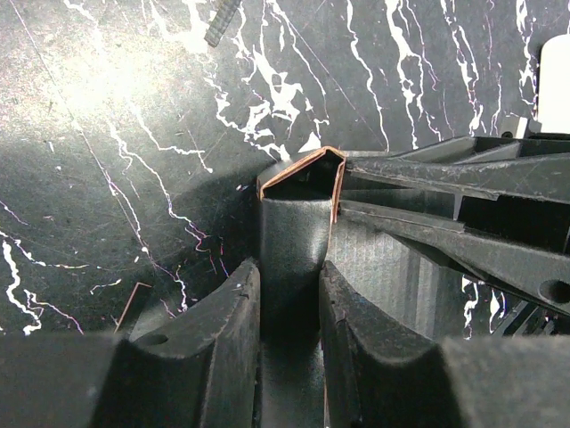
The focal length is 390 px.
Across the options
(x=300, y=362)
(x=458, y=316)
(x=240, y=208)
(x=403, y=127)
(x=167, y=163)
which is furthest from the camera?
(x=458, y=316)

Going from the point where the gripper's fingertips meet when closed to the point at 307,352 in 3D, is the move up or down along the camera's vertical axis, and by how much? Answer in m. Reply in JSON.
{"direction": "down", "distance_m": 0.031}

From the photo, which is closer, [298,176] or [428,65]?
[298,176]

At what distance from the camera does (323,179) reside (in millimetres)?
145

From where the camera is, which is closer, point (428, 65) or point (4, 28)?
point (4, 28)

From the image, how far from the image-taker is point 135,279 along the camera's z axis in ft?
0.579

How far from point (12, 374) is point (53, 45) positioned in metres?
0.155

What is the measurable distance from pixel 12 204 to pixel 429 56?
0.254 meters

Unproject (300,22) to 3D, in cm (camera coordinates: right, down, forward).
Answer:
(0.8, -10.1, 20.4)

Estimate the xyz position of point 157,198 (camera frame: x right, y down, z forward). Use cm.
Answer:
(-5.8, -0.7, 17.6)

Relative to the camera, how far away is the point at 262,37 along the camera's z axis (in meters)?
0.193

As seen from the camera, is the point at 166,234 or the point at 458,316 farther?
the point at 458,316

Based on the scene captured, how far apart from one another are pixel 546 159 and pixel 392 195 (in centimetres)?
5.8

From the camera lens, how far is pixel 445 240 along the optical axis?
0.132m

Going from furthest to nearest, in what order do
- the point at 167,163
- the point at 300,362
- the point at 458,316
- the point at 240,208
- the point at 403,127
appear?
the point at 458,316 → the point at 403,127 → the point at 240,208 → the point at 167,163 → the point at 300,362

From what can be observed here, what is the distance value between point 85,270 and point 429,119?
0.763 ft

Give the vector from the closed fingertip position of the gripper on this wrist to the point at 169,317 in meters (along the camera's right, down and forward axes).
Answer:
(-0.057, 0.031, 0.038)

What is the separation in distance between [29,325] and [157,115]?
0.332 feet

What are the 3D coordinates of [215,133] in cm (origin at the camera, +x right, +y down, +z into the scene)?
(-3.4, -3.9, 18.7)

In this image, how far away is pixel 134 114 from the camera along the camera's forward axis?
0.167 metres

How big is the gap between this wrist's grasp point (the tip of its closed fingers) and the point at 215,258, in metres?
0.059

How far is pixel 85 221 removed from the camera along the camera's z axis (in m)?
0.162

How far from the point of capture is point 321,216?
0.131 m

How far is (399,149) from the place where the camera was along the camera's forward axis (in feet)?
0.843

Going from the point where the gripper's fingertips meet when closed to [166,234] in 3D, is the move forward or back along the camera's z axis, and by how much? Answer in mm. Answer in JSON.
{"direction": "forward", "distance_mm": 32}

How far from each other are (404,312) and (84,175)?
22.6 cm

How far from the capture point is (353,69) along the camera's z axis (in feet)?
0.742
